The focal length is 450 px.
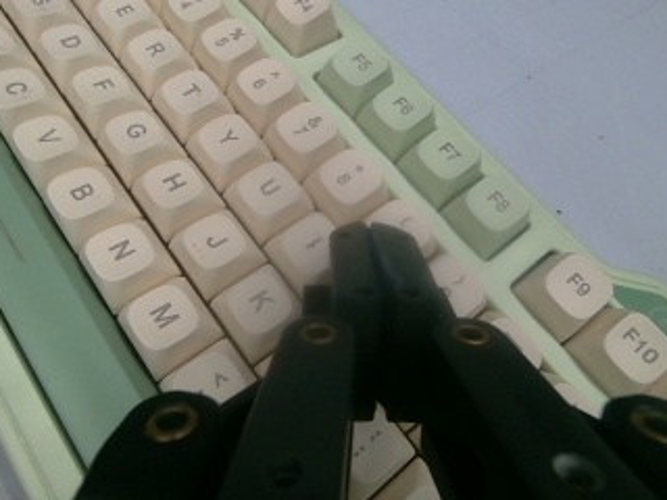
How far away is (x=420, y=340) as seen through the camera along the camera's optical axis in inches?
2.99

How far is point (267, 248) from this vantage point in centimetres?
11.2

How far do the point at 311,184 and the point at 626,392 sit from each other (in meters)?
0.091

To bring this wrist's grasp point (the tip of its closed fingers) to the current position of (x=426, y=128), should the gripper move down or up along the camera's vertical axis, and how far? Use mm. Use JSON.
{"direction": "up", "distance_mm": 41}

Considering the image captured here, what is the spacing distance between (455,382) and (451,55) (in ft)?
0.586

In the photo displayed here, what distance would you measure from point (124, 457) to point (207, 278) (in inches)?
2.14

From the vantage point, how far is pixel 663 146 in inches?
7.94

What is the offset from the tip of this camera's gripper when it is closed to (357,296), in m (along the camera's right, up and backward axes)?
(-0.004, -0.001, 0.035)

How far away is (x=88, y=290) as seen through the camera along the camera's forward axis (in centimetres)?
10.3

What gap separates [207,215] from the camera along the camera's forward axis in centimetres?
11.1

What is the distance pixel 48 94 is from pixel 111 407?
85mm

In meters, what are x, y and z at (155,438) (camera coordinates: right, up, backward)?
(-0.022, -0.024, -0.057)

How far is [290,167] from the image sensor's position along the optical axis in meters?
0.121

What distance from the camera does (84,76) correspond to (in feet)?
0.402

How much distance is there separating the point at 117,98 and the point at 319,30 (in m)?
0.064

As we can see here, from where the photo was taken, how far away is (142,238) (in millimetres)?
106

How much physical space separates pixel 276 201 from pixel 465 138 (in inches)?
2.31

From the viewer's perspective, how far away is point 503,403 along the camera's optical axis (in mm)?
58

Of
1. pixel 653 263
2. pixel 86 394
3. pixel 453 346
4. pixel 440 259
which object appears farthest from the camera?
pixel 653 263

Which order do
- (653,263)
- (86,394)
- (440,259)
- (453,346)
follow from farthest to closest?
(653,263) → (440,259) → (86,394) → (453,346)

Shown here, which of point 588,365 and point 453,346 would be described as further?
point 588,365

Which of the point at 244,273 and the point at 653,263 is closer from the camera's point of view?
the point at 244,273

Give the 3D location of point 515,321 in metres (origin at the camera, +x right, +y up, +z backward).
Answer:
(0.044, -0.017, -0.110)

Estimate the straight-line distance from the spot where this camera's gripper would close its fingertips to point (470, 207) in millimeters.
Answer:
33

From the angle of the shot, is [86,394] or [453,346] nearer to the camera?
[453,346]

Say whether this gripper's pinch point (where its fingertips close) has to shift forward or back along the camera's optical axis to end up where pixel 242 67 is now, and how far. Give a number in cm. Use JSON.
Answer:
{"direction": "forward", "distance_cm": 1.9}

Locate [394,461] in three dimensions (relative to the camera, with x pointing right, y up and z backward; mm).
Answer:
(12, -42, -89)
